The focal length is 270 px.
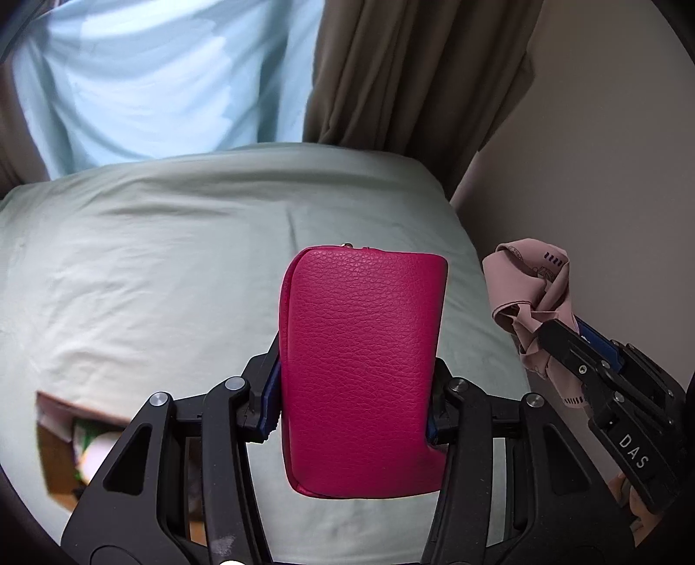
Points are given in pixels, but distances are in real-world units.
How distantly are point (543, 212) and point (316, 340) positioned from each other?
0.652 metres

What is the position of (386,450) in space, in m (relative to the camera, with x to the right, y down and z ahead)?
(0.012, 0.058, 0.070)

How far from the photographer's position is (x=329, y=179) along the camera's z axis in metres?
0.567

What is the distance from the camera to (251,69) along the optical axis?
0.566m

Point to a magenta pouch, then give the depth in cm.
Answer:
(363, 370), 7.6 cm

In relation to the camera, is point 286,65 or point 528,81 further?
point 286,65

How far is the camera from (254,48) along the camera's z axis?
51.1 centimetres

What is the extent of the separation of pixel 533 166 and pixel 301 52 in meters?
0.681

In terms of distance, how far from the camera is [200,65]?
496 millimetres

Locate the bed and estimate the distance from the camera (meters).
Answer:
(174, 270), 0.390 meters

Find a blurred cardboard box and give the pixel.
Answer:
(61, 443)

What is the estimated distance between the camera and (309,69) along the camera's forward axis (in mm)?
583

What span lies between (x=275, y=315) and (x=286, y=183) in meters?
0.291

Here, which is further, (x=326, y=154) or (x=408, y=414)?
(x=326, y=154)

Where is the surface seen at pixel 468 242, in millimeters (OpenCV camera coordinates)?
(285, -62, 585)

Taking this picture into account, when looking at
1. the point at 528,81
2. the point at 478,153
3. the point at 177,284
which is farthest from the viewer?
the point at 478,153

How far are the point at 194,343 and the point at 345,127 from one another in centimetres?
56.3

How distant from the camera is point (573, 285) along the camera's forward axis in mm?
425

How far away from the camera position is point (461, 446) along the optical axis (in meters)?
0.050

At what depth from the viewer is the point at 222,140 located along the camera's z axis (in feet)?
2.382
